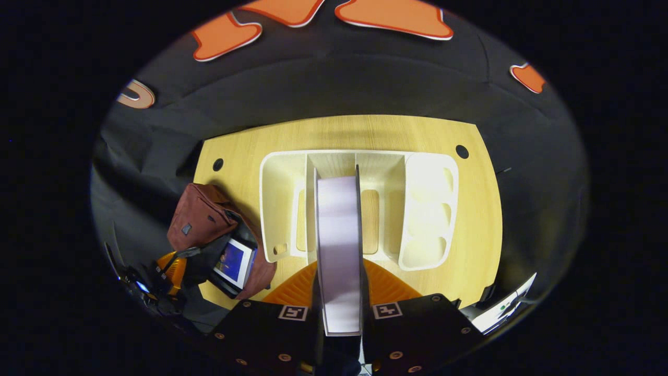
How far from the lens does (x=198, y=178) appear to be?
502mm

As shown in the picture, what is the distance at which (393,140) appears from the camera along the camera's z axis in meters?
0.463

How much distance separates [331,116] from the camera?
479 millimetres

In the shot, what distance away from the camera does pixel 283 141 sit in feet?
1.633

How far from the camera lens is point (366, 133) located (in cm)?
47.7

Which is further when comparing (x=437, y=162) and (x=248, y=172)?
(x=248, y=172)

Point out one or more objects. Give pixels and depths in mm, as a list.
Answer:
- white book (340, 230): 117 mm
- bag (201, 224): 369 mm
- blue-covered book (233, 261): 377 mm
- bookshelf (282, 209): 374 mm

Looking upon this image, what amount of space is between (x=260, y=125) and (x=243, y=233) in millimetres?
396

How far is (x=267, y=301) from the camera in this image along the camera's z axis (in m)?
0.075

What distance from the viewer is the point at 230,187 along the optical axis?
0.478m

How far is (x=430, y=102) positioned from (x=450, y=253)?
46.8cm

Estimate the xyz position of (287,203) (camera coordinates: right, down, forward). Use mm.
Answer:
(-117, 32, 407)

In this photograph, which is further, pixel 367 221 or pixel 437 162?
pixel 367 221

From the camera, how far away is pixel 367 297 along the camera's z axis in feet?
0.266

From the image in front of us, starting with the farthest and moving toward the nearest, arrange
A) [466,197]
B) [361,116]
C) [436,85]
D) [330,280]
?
[361,116]
[466,197]
[436,85]
[330,280]

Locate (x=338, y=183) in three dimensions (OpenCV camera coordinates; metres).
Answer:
(0.003, -0.007, 0.123)

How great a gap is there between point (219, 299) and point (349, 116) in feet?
2.873

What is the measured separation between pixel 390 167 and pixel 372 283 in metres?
0.261
